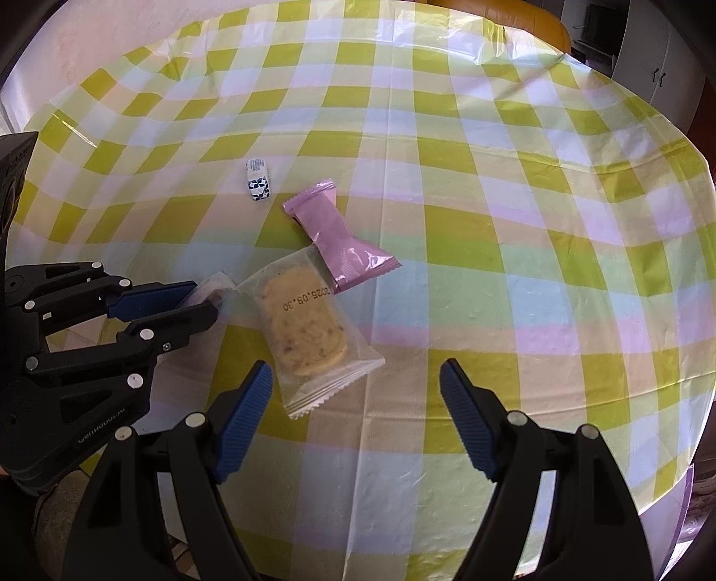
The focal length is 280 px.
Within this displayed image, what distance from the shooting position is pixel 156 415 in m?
0.12

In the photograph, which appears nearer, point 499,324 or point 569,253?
point 499,324

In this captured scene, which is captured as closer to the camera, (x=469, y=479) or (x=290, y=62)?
(x=469, y=479)

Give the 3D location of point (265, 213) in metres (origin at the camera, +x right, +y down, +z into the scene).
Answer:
(-0.068, -0.060, 0.193)

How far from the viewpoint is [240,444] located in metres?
0.08

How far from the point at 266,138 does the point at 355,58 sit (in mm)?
214

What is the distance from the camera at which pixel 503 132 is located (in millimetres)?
255

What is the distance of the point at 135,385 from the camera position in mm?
78

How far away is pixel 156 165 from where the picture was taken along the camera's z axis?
0.801 feet

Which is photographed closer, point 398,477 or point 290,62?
point 398,477

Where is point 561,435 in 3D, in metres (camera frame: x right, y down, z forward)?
(0.068, 0.047, 0.064)

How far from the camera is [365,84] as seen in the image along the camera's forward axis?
29.5 cm

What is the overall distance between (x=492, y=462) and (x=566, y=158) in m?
0.34

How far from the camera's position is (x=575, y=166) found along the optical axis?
0.22 m

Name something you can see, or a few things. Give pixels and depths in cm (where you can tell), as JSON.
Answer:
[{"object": "orange chair", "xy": [501, 18]}, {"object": "cloth", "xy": [537, 267], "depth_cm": 17.3}, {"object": "pink wrapped bar", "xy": [339, 241], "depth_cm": 15.3}, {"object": "clear cookie packet", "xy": [308, 330]}]

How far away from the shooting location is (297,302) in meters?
0.13

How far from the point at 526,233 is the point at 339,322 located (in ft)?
0.55

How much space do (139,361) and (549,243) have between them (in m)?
0.28
